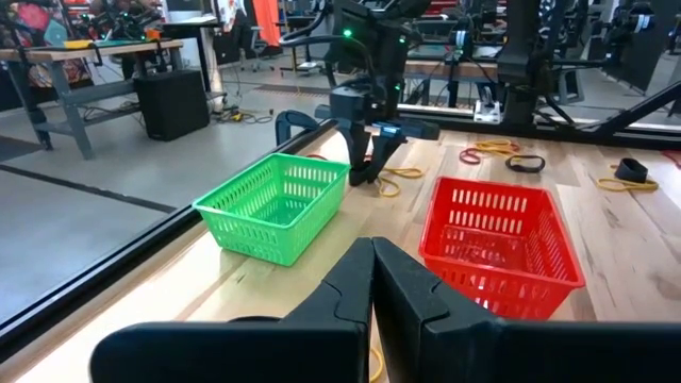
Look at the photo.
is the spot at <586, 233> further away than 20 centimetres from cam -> yes
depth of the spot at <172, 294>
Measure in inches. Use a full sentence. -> The spot at <172, 294> sits 12.1 inches from the camera.
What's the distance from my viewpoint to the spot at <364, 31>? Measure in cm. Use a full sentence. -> Along the camera's viewing axis, the spot at <364, 31> is 40.4 centimetres out.
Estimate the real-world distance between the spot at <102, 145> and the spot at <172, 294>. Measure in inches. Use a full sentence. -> The distance of the spot at <102, 145> from the spot at <172, 294> is about 144.2 inches.
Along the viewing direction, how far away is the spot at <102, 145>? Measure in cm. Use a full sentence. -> The range from the camera to the spot at <102, 145> is 323.9 centimetres.
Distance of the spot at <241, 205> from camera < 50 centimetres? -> yes
